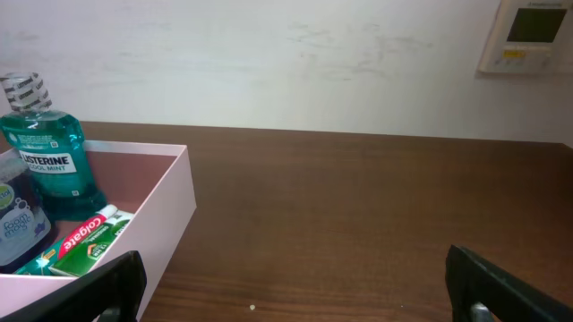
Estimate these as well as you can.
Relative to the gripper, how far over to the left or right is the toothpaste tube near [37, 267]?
About 23.1 centimeters left.
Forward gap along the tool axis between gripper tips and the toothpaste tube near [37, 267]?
Roughly 12.9 centimeters ahead of the tips.
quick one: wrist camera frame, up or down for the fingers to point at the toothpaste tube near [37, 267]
In the picture, down.
